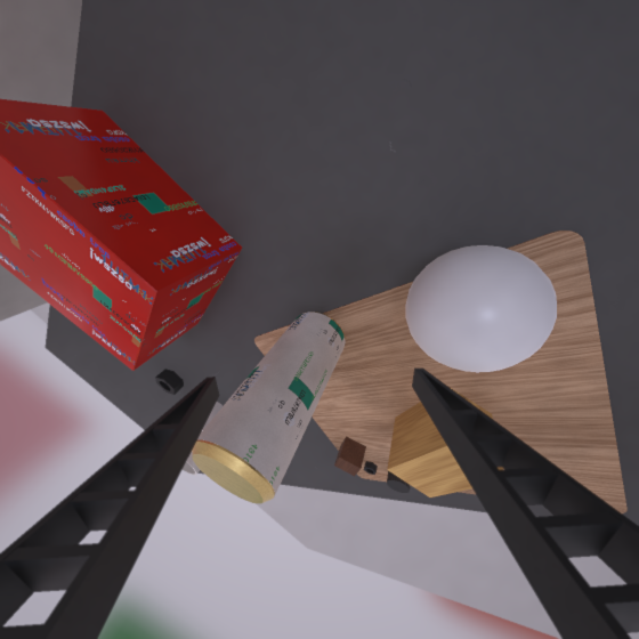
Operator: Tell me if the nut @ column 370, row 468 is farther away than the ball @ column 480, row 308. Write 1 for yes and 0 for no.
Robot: 1
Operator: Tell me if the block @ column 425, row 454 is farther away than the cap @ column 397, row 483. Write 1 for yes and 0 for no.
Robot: 0
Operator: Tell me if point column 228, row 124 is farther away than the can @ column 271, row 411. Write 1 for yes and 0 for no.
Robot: 1
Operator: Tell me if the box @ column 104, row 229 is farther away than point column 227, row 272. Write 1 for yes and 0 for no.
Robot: 0
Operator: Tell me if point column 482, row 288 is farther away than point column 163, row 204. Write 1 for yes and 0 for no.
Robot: 0
